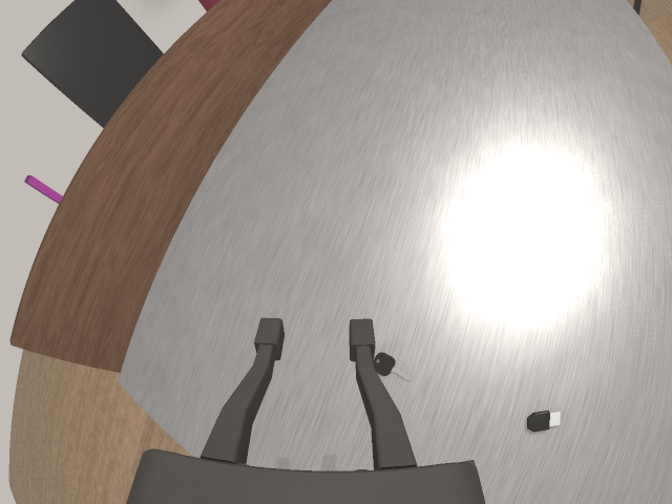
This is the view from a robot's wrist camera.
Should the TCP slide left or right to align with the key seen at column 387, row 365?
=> right
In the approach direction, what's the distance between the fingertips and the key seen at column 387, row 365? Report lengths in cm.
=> 9.0 cm
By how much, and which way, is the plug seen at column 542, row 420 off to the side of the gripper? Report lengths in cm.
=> right 20.5 cm
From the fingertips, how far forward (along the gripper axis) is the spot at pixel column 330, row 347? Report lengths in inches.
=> 4.9 in
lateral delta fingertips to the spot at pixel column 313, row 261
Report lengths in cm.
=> left 1.9 cm
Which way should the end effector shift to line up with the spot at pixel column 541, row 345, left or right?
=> right
